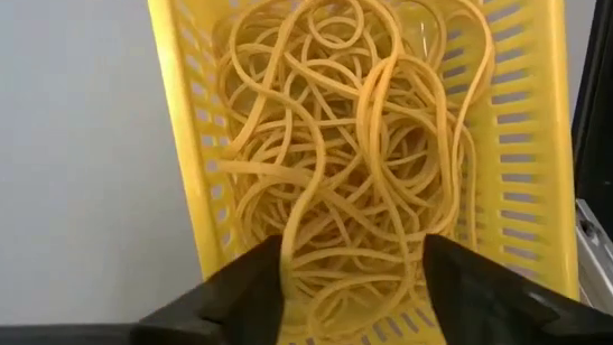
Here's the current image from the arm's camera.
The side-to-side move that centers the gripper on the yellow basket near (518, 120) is 6.0 cm right.
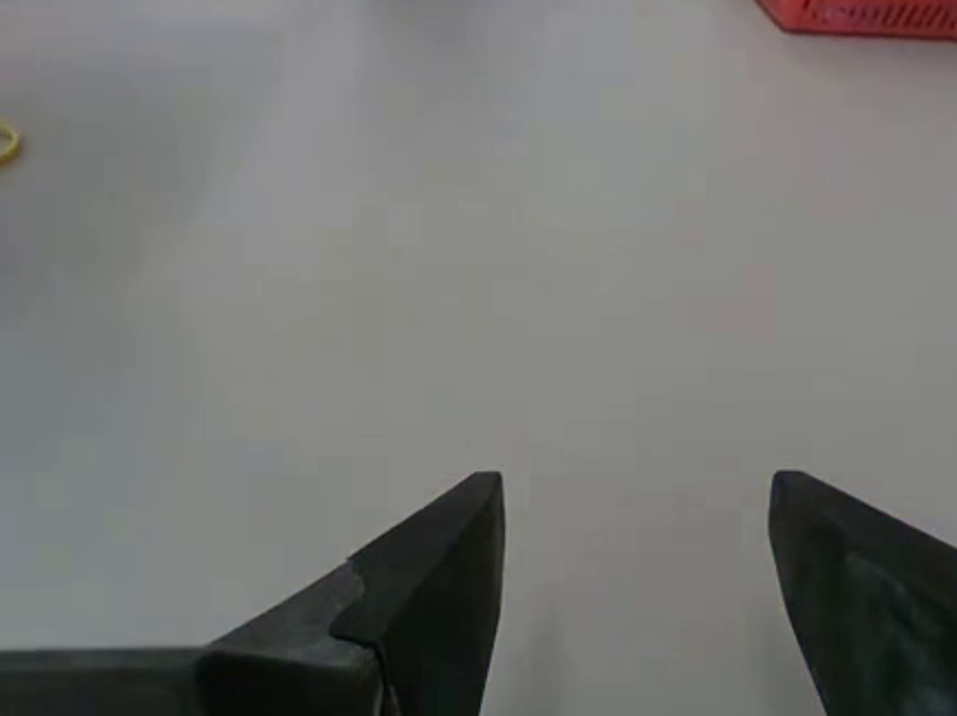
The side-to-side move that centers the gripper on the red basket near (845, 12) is 13.3 cm right.
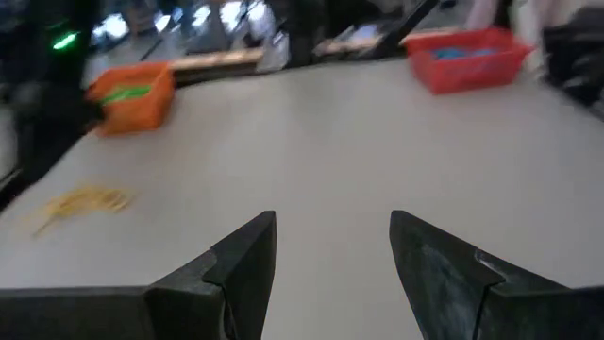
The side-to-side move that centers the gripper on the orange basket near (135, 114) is 25.7 cm left.
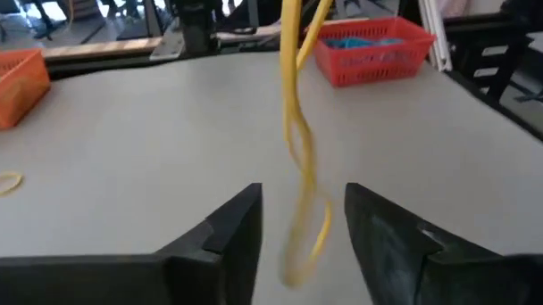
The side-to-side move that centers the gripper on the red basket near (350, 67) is 8.5 cm right.
